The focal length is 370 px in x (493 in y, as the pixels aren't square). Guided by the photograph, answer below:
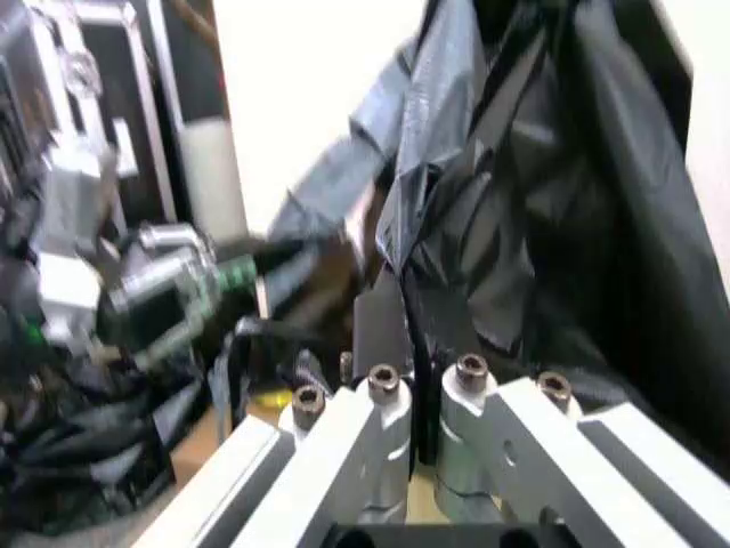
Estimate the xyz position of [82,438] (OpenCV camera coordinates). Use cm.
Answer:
(-51.1, 22.6, 67.5)

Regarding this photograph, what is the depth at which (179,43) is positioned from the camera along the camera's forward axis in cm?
133.6

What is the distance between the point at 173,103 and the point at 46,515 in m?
1.04

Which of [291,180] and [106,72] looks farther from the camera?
[106,72]

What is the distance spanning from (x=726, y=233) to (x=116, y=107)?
1269 mm

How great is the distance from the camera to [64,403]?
2.251 ft

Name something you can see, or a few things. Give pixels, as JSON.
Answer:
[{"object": "bag", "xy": [513, 218]}]

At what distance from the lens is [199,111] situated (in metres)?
1.41

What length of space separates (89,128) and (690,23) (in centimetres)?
121.6

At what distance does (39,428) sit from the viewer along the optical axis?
26.21 inches

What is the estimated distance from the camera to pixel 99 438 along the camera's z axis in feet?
2.23

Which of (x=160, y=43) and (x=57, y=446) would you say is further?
(x=160, y=43)

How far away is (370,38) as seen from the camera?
58.8cm

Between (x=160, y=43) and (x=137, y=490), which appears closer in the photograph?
(x=137, y=490)

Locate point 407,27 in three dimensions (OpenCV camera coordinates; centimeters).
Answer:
(7.1, -27.8, 55.6)

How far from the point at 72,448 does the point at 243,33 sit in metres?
0.66

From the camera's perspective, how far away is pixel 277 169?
754 millimetres

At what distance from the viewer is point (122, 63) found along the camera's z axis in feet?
3.29
